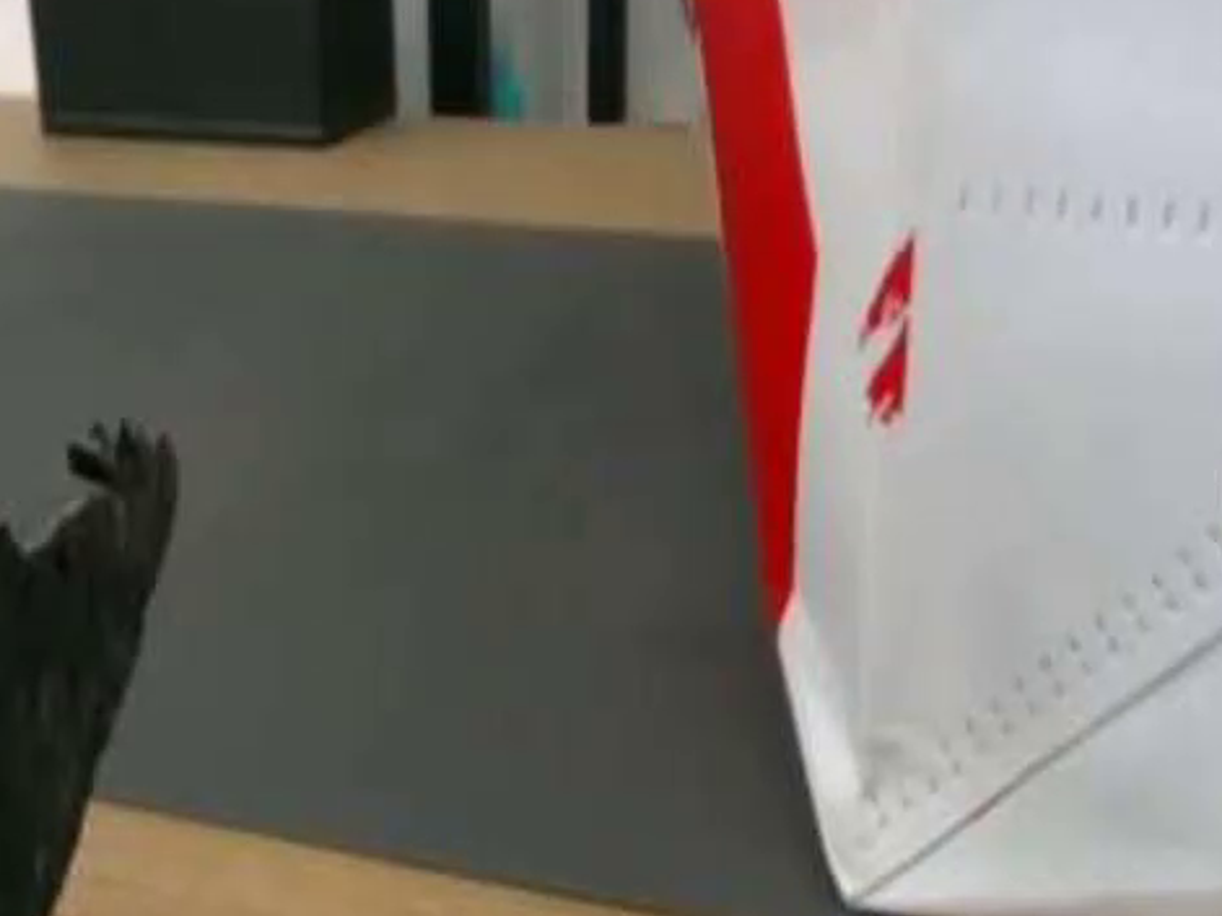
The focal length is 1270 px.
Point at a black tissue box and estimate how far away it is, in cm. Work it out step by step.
Location: (232, 35)
Edge pixels: (35, 35), (393, 35)
Size in pixels = 393 - 35 = 358 px
Physical size ≈ 22.9 cm
Distance from the camera = focal length × physical size / size in pixels = 1270 × 22.9 / 358 = 81.2 cm
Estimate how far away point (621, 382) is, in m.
0.475
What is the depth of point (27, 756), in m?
0.100
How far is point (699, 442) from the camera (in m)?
0.432
